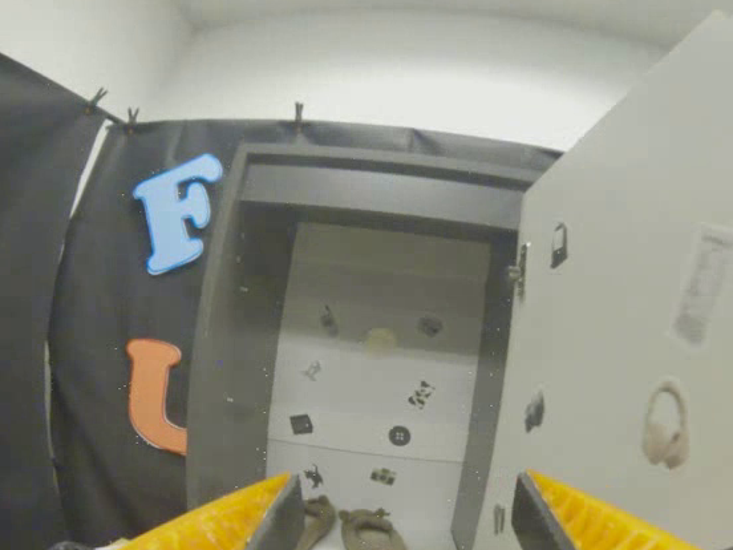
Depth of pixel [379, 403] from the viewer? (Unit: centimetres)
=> 70.9 cm or so.
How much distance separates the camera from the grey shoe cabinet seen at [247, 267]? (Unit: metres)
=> 0.574 m, roughly.
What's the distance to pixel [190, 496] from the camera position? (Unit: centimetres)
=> I'd estimate 40.9 cm.
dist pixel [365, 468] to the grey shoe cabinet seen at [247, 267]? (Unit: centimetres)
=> It comes to 43.3 cm.
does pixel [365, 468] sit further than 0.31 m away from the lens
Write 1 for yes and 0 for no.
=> 1
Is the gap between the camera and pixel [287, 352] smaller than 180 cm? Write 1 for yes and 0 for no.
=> 1
